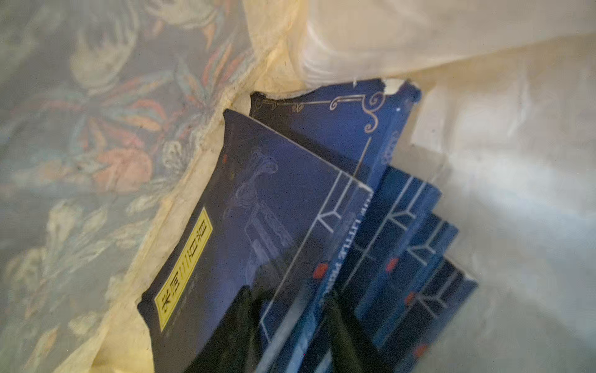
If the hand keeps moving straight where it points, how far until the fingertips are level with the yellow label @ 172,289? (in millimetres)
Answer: 29
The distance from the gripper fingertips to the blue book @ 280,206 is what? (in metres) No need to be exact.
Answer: 0.04
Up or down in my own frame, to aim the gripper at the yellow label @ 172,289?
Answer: down
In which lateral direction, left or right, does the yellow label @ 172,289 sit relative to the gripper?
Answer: left
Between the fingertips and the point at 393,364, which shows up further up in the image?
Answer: the fingertips
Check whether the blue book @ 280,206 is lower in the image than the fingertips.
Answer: no
